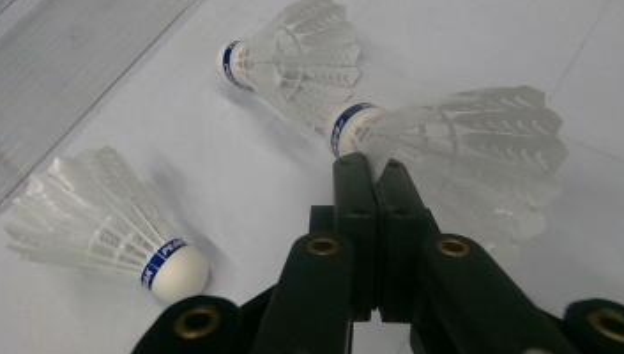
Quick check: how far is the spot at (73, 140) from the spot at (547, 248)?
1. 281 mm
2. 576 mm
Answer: 1.
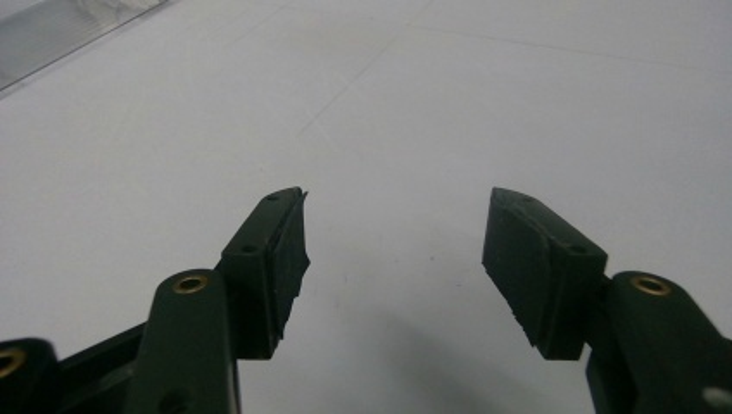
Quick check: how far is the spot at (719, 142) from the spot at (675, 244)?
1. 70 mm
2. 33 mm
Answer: 1.
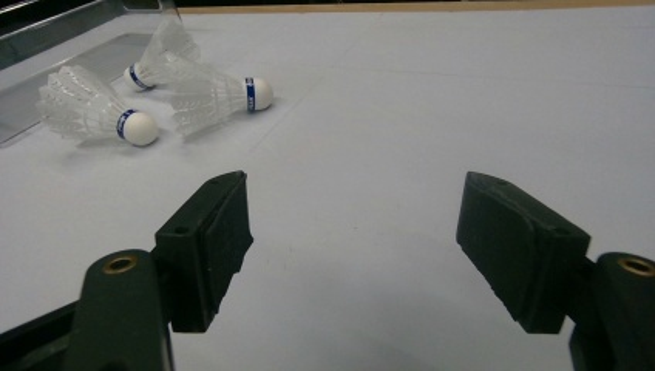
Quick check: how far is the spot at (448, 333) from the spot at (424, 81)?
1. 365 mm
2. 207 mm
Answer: 2.
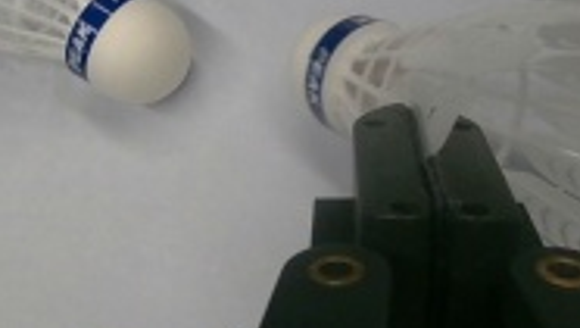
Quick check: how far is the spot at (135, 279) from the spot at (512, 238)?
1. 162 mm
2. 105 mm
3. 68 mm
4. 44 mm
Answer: 2.
